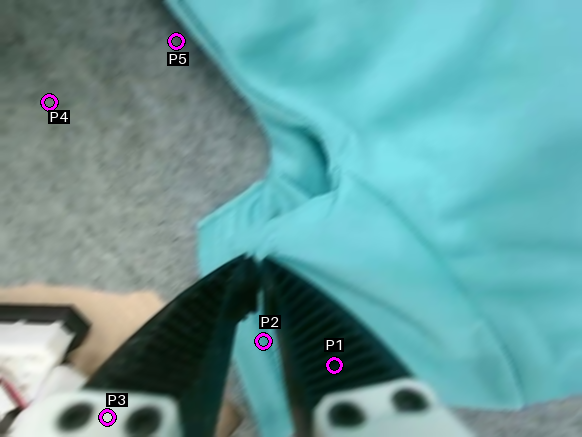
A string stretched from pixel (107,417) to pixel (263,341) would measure 3.9 inches.
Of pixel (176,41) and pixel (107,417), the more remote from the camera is pixel (176,41).
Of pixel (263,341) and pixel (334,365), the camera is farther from pixel (263,341).
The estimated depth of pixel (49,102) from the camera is 5.3 inches.
